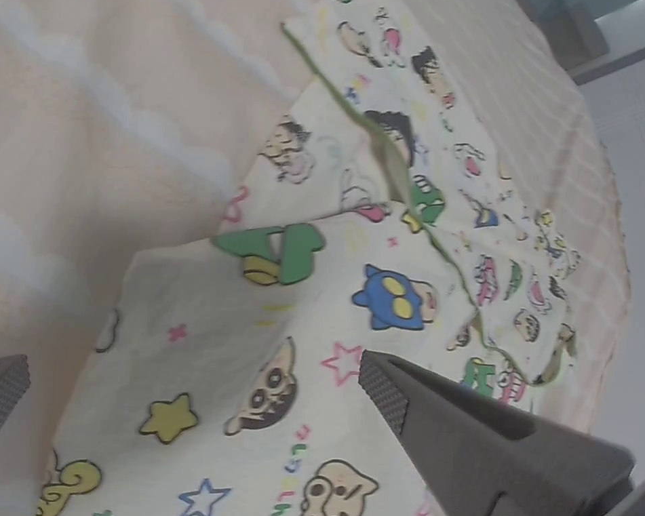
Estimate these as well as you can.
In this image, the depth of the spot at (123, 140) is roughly 11.7 centimeters.
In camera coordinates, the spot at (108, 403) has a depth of 10.9 centimeters.
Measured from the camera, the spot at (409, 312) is 21.4 centimeters away.
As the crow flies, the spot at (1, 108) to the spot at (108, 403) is 11.8 centimeters.
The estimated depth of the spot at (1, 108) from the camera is 8.1 centimeters.
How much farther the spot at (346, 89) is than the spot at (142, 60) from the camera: 8.4 centimeters.
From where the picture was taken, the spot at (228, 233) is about 13.7 centimeters away.
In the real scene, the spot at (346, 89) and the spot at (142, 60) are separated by 12.8 centimeters, point to point.
